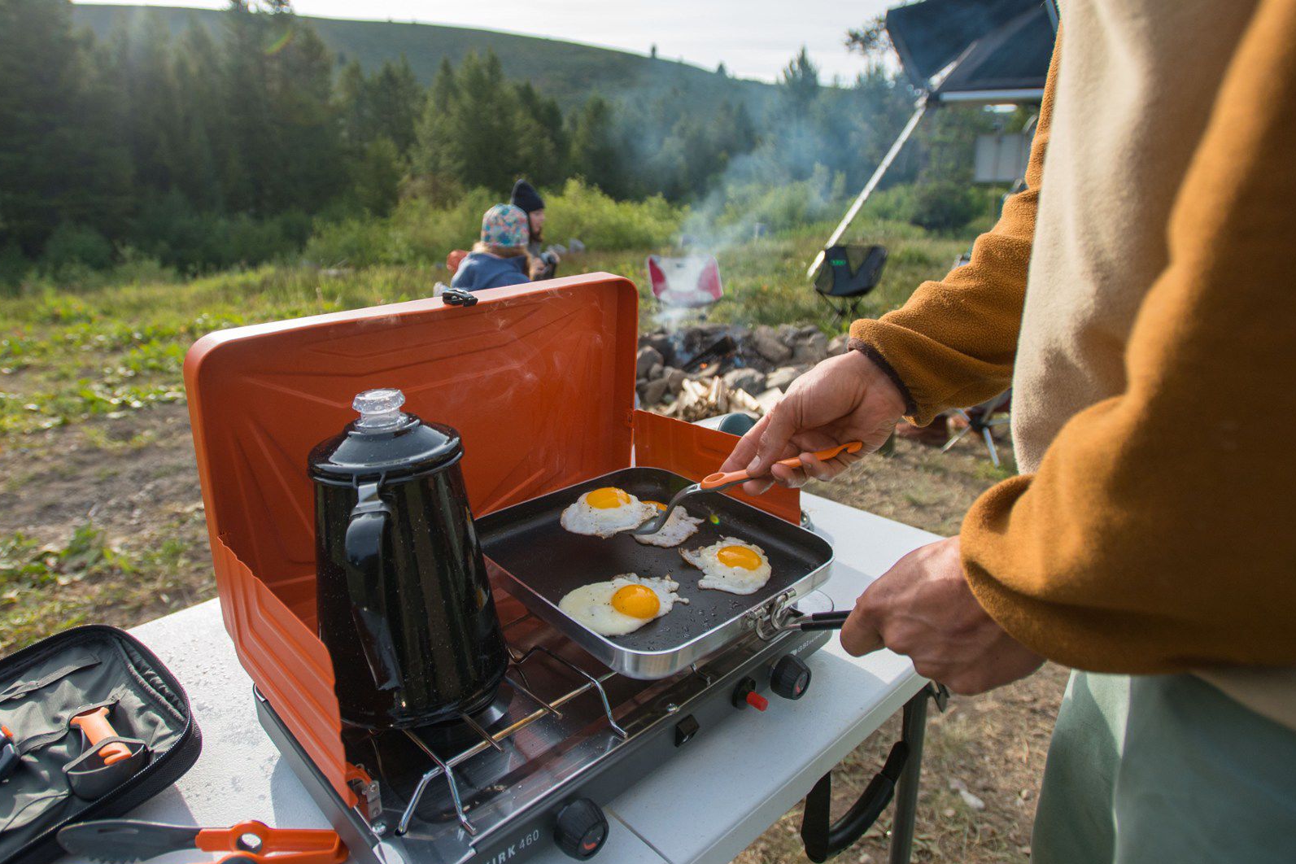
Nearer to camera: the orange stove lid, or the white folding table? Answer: the white folding table
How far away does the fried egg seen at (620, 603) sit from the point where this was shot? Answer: 65.8 cm
